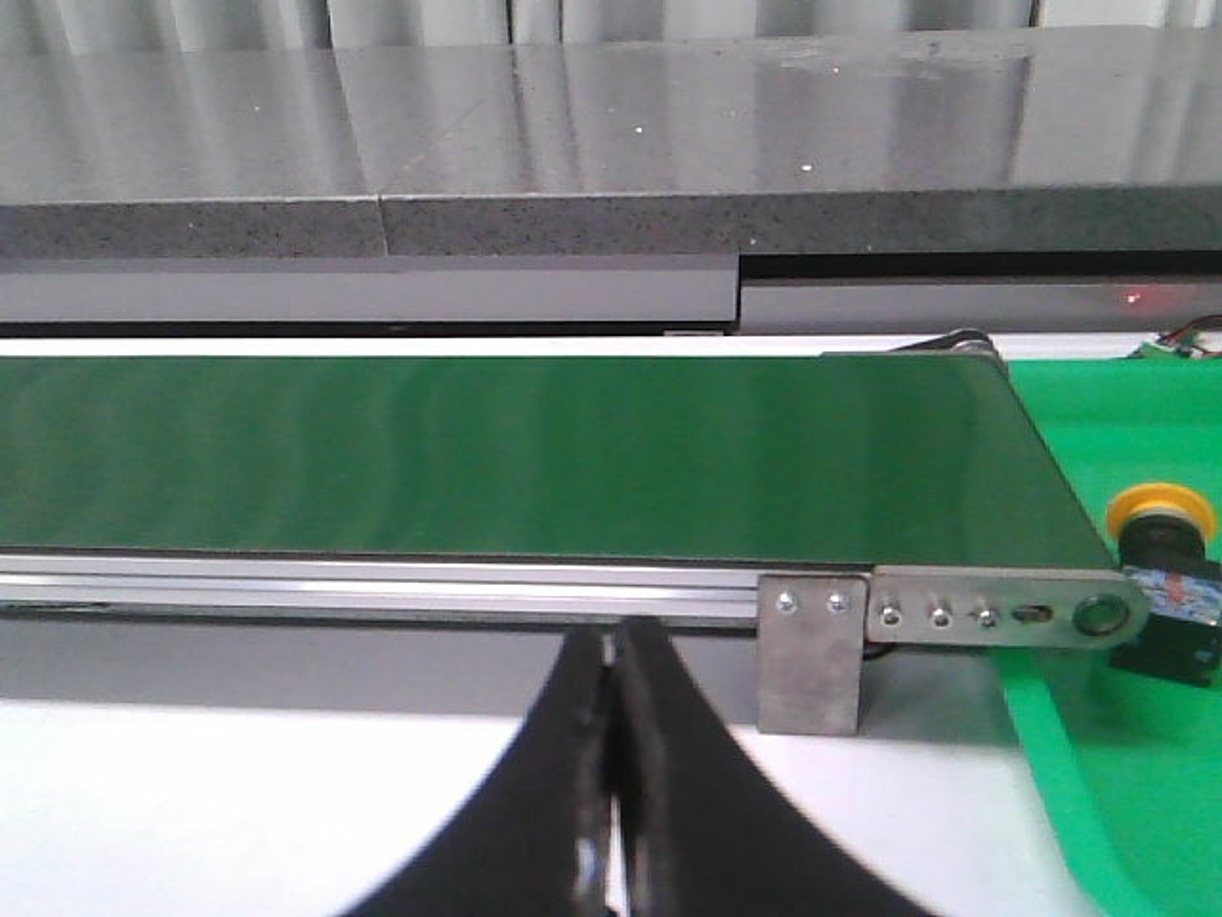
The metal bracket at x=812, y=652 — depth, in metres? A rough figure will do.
0.31 metres.
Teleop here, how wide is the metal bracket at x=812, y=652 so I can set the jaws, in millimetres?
34 millimetres.
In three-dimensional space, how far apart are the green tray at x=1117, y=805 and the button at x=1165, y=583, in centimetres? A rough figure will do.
9 centimetres.
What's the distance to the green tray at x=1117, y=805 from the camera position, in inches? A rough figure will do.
12 inches.
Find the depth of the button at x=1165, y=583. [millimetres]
342 millimetres.
